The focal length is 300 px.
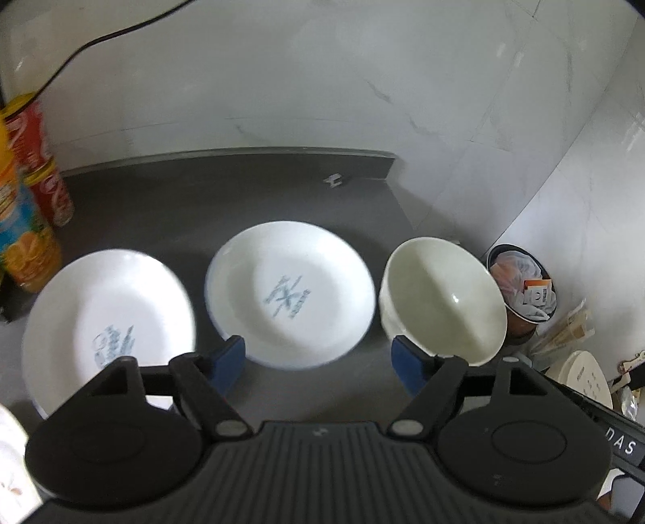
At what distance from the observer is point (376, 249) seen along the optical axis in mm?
406

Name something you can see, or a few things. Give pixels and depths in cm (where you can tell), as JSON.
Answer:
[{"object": "cream bowl", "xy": [444, 306], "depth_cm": 36.4}, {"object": "dark counter", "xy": [226, 202], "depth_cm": 39.6}, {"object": "white plate", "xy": [290, 294], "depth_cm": 33.0}, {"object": "juice bottle", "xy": [24, 238]}]

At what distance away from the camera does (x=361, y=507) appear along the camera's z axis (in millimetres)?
37

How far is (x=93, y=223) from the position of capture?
1.067 ft

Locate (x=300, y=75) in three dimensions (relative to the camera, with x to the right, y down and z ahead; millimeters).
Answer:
(-29, -248, 330)

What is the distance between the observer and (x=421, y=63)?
1.129 ft

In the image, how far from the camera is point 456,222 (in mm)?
727

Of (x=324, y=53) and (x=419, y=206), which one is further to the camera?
(x=419, y=206)

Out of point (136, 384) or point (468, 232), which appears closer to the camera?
point (136, 384)

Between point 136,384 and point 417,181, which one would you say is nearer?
point 136,384

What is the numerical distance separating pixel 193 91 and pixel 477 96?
0.451 metres

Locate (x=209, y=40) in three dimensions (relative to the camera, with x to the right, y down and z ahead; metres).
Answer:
(-0.132, -0.265, 0.254)

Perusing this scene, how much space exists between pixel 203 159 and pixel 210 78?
0.119 meters

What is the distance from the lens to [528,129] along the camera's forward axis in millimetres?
491

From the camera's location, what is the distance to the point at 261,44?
279 mm

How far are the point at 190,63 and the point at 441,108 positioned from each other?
387 mm

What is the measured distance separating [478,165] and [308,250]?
17.88 inches

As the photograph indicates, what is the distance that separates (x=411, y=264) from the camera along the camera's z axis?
337mm
